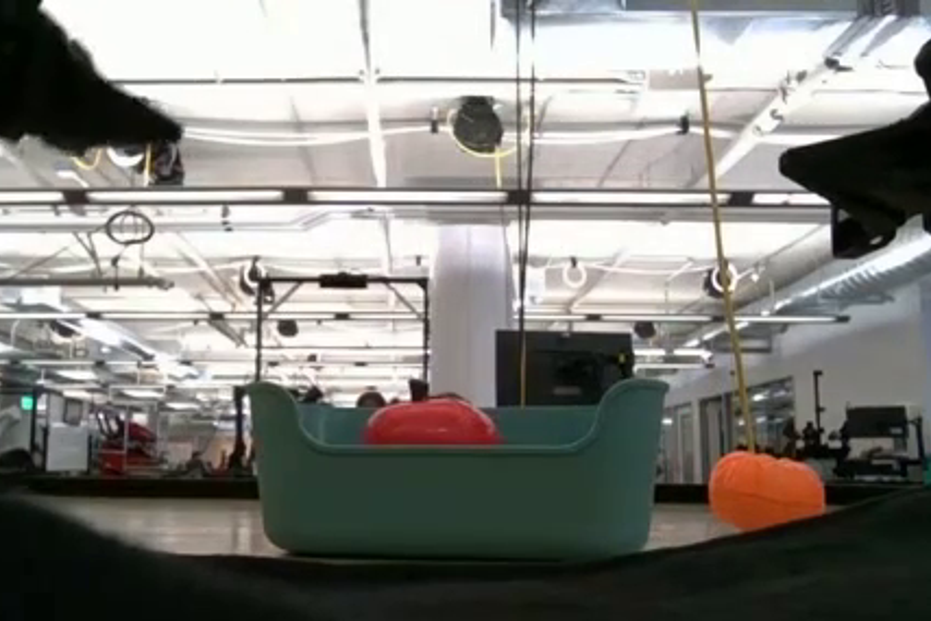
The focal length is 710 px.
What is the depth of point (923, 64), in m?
0.401
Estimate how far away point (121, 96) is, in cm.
36.4
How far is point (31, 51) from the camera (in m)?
0.337
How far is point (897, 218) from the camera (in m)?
0.384
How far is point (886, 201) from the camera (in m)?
0.367
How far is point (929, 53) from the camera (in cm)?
39.6
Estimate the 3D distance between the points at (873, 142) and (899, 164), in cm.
1.8
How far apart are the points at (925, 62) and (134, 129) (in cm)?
43.7
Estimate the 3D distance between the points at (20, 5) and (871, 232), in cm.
48.7
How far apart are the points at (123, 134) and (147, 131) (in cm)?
1.2
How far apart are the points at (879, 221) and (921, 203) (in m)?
0.032
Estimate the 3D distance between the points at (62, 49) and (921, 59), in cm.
46.2
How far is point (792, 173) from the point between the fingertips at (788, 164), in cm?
0.8
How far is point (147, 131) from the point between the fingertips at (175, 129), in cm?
1.5
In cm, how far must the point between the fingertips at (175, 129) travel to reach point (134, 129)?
2.1
